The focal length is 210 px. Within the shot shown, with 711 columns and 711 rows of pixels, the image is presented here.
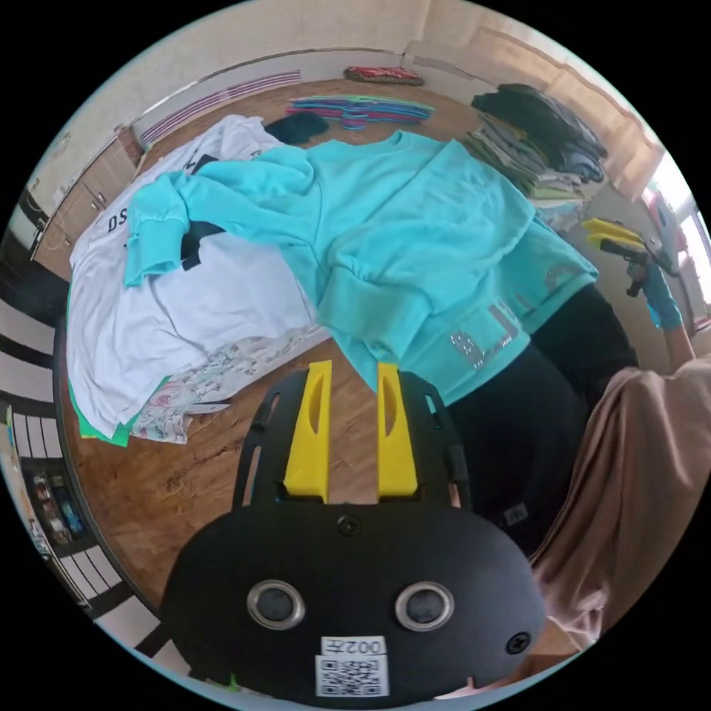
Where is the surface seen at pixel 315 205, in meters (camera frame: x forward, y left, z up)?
(0.252, 0.064, 0.230)

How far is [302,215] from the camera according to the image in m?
0.237

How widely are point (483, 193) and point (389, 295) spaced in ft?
1.477

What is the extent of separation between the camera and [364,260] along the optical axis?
251 millimetres

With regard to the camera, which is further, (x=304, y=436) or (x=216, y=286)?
(x=216, y=286)

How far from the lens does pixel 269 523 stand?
0.044 metres

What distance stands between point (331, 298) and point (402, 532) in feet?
0.789

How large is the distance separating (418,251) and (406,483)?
0.280 meters

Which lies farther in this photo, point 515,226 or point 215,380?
point 215,380

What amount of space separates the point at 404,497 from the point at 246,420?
1.058 meters

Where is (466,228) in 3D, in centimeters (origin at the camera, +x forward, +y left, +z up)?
(32.0, -20.4, 25.5)

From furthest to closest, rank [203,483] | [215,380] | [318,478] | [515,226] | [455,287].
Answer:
[203,483]
[215,380]
[515,226]
[455,287]
[318,478]

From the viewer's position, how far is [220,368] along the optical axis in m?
0.440

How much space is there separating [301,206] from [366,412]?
0.856m

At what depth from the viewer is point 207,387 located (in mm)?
478

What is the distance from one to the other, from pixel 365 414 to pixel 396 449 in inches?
35.76

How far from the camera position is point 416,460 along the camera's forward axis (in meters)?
0.068

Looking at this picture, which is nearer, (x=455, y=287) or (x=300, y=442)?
(x=300, y=442)

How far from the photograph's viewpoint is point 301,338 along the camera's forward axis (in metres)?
0.604

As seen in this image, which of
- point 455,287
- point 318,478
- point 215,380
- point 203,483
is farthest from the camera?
point 203,483

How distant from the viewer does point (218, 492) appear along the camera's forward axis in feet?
2.731

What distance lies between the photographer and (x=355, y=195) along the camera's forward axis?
31.3 centimetres

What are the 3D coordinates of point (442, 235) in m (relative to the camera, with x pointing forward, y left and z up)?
(0.300, -0.141, 0.215)
